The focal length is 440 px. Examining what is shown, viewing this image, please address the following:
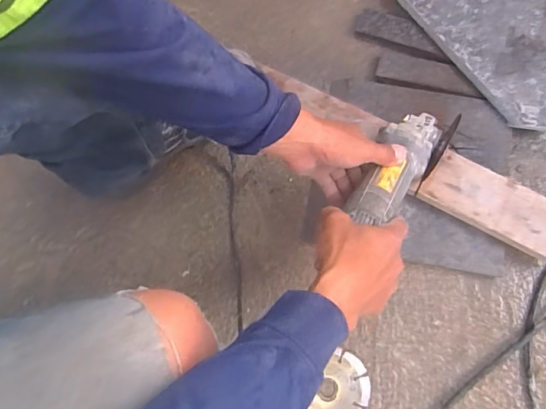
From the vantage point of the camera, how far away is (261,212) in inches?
25.96

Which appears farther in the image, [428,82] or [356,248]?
[428,82]

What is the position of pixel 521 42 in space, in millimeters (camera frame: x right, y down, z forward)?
(384, -249, 626)

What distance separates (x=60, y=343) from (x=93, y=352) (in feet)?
0.086

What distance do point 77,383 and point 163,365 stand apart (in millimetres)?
59

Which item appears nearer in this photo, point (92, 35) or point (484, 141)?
point (92, 35)

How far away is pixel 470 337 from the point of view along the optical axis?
586 millimetres

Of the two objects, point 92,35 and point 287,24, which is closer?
point 92,35

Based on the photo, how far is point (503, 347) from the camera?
1.886 feet

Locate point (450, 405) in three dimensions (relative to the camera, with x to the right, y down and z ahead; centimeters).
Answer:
(22.7, 25.4, 56.5)

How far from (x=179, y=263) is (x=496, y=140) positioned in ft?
1.626

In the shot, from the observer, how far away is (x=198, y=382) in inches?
13.18

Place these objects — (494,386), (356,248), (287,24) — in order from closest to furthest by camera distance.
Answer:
(356,248) → (494,386) → (287,24)

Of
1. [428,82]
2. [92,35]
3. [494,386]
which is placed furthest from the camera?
[428,82]

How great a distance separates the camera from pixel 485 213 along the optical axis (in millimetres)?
575

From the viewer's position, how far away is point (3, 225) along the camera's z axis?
70.5cm

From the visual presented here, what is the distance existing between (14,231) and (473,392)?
0.682 m

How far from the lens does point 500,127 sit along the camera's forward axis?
623 mm

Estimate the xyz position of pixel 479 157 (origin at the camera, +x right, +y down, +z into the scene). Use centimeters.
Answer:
(30.5, -6.9, 61.9)

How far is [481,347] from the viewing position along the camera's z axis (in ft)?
1.907

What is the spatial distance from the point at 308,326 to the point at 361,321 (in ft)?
0.900

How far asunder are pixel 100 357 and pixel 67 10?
251 mm

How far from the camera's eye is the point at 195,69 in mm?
363
